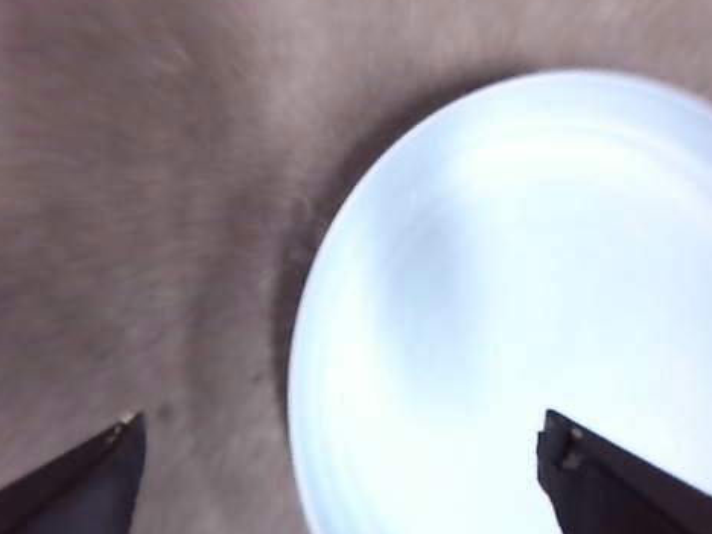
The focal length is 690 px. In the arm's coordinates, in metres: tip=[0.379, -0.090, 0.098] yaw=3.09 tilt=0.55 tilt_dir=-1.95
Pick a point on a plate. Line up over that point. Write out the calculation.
Plate: at (560, 358)
Spot straight below the gripper: (297, 426)
Gap right in the picture ≈ 0.091 m
Gap up in the picture ≈ 0.022 m
Picture right, in the arm's axes = (cos(yaw), sin(yaw)) = (cos(3.09), sin(3.09)) = (-0.999, 0.052)
Picture up, in the arm's axes = (-sin(yaw), cos(yaw)) = (-0.052, -0.999)
Move = gap right × picture right + gap up × picture up = 0.091 × (-0.999, 0.052) + 0.022 × (-0.052, -0.999) = (-0.092, -0.017) m
Target = tip + move = (0.379, -0.090) + (-0.092, -0.017) = (0.287, -0.107) m
Length of the move = √((-0.092)² + (-0.017)²) = 0.094 m
Lined up before the move (within 0.02 m)? 0.094 ≥ 0.02, so no
